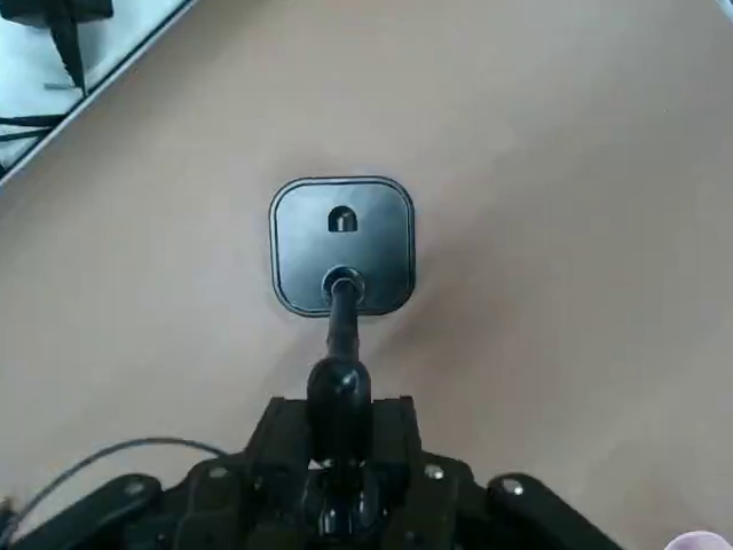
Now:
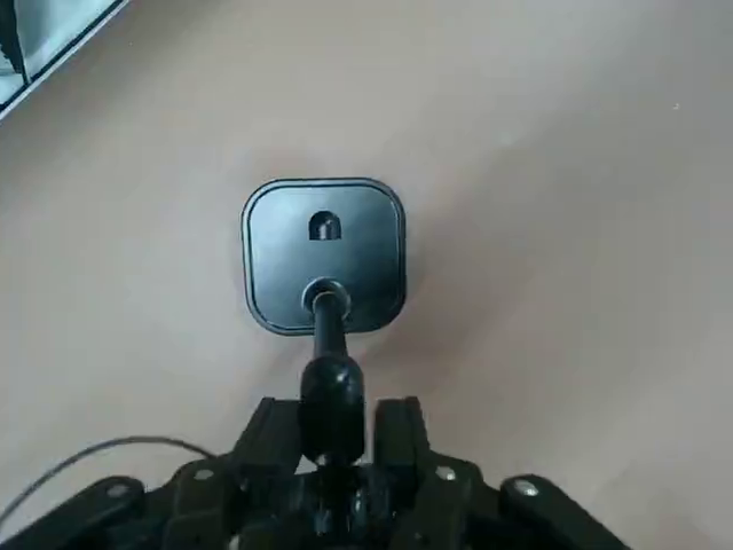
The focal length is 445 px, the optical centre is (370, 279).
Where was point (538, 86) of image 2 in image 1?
[536, 92]
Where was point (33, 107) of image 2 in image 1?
[90, 116]
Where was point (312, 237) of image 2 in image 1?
[331, 229]
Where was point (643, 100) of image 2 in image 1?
[633, 104]
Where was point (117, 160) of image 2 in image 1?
[160, 162]
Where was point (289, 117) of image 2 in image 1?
[311, 122]
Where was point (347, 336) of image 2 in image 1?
[360, 319]
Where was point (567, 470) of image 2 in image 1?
[564, 445]
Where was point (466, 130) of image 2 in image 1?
[470, 132]
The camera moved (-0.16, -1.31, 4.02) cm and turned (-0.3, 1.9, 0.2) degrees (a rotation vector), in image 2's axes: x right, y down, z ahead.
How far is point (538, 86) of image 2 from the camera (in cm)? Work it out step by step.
In image 1: (536, 92)
Lens distortion: small
Corrected for the turn = (536, 92) rotated by (0.3, -1.9, -0.2) degrees = (519, 91)
Disparity in x = 519 - 538 = -19 px
Pixels from centre = 519 - 370 = 149 px
Depth = (focal length * move right - pixels from centre * move ahead) / disparity = (445 * (-0.16) - 149 * 4.02) / (-19) = (-71.2 - 598.98) / (-19) = -670.18 / (-19) = 35.3 cm
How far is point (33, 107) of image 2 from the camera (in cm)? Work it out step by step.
In image 1: (90, 116)
Lens distortion: small
Corrected for the turn = (90, 116) rotated by (0.3, -1.9, -0.2) degrees = (68, 111)
Disparity in x = 68 - 33 = 35 px
Pixels from centre = 68 - 370 = -302 px
Depth = (focal length * move right - pixels from centre * move ahead) / disparity = (445 * (-0.16) - (-302) * 4.02) / 35 = (-71.2 - (-1214.04)) / 35 = 1142.84 / 35 = 32.7 cm
